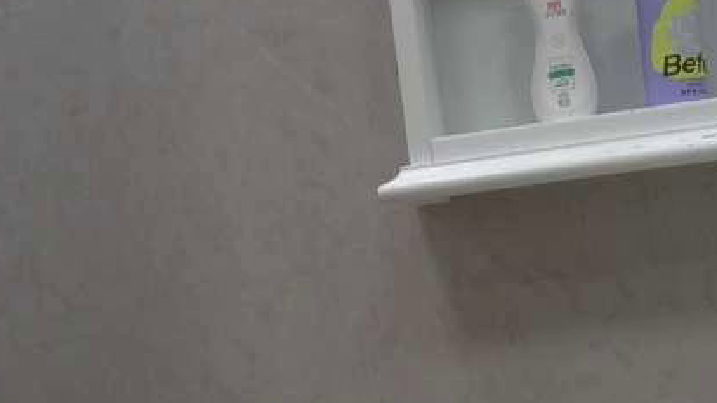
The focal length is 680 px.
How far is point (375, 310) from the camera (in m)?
0.62
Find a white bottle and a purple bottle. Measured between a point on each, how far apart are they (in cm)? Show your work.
White bottle: at (563, 84), depth: about 51.2 cm
Purple bottle: at (676, 61), depth: about 48.7 cm
Difference across the image: about 7.8 cm
Depth difference = 51.2 - 48.7 = 2.5 cm
Distance = sqrt(difference across the image^2 + depth difference^2) = sqrt(7.8^2 + 2.5^2) = 8.2 cm
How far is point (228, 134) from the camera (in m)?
0.62
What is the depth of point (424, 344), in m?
0.61
